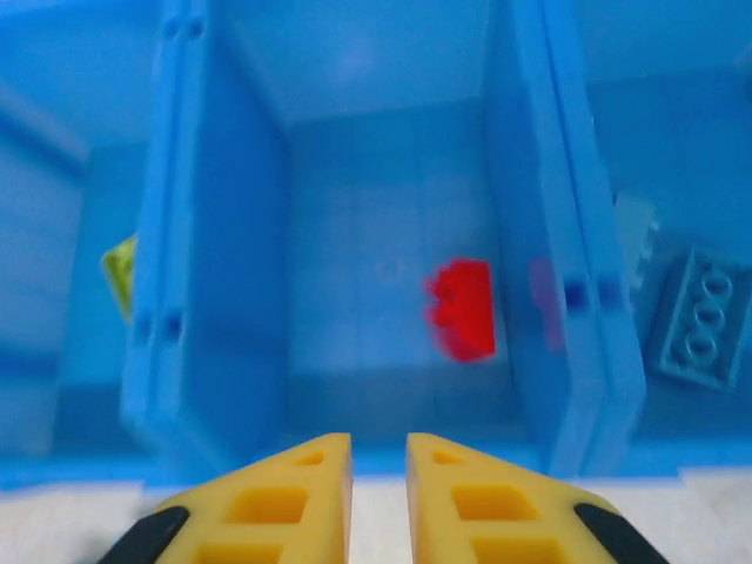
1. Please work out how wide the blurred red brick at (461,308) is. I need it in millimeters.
37 millimeters
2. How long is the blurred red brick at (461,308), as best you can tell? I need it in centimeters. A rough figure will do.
6 centimeters
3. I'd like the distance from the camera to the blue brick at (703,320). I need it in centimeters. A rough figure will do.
23 centimeters
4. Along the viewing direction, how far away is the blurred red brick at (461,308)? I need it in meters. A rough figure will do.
0.25 meters
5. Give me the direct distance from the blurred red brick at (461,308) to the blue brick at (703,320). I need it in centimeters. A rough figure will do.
12 centimeters
